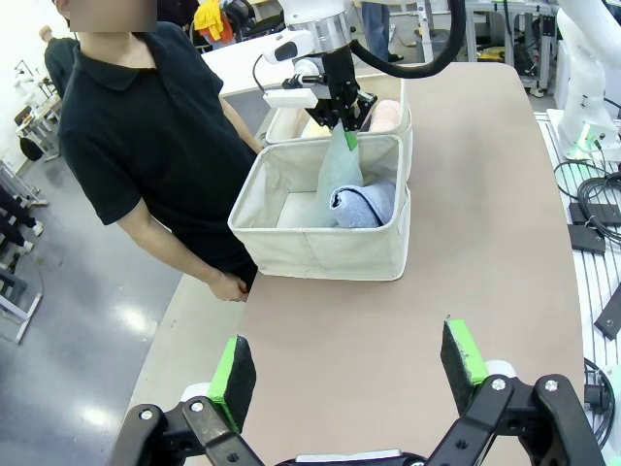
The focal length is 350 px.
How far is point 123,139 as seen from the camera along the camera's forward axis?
58.8 centimetres

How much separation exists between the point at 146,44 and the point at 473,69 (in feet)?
2.925

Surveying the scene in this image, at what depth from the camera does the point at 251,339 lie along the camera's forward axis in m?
0.598

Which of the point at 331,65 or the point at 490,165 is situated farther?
the point at 490,165

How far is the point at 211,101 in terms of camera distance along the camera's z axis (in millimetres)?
754

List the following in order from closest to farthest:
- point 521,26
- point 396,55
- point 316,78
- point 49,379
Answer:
point 316,78 → point 49,379 → point 521,26 → point 396,55

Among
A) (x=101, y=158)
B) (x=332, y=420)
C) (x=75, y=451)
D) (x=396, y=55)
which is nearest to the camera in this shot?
(x=332, y=420)

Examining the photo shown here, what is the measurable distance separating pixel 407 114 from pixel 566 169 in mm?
515

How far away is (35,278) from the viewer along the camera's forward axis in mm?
2496

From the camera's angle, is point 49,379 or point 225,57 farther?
point 49,379

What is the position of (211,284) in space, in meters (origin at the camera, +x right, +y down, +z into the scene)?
(-0.251, 0.123, 0.880)

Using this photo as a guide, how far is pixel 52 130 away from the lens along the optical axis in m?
3.755

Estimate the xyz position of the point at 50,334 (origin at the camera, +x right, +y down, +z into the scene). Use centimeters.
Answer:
(-187.7, 70.8, 201.5)

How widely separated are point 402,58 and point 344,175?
2.828 m

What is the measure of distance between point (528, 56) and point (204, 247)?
2.495 meters

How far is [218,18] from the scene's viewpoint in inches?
99.44

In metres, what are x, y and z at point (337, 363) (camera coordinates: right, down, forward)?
(0.045, 0.198, 0.529)

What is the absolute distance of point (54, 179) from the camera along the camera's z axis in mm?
3601

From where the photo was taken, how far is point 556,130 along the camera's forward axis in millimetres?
841

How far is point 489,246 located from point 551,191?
0.659 ft

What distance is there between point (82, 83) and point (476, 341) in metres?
0.801

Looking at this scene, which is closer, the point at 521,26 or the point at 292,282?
the point at 292,282

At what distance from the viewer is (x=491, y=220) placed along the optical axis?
0.594m
